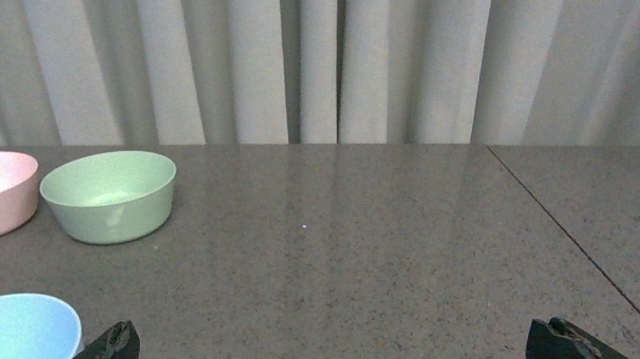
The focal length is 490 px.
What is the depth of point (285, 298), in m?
0.356
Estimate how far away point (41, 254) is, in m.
0.409
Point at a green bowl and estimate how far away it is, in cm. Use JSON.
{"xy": [122, 183], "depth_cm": 49.1}
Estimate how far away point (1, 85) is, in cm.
62.3
